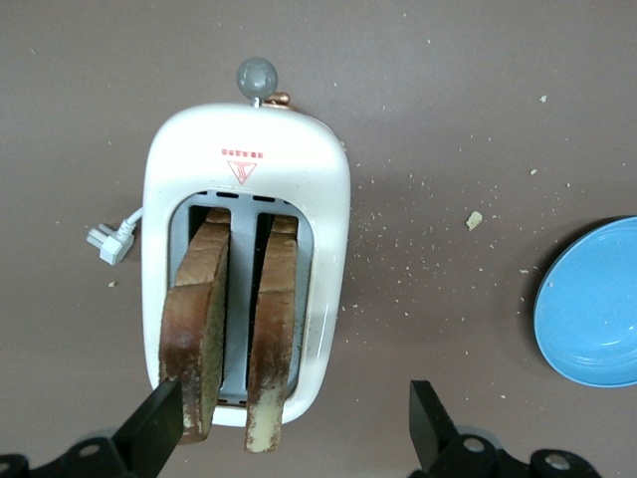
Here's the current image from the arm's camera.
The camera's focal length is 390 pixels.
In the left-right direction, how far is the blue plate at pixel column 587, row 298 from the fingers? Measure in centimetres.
It's 30.3 cm right.

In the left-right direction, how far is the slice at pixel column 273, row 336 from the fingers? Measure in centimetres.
It's 1.2 cm left.

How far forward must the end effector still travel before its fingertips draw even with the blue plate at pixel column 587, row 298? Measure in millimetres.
256 mm.

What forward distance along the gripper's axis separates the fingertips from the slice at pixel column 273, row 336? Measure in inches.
0.4 in or so.

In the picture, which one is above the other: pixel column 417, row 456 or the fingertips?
In the picture, the fingertips are above pixel column 417, row 456.

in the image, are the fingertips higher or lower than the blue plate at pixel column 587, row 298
The fingertips are lower in the image.

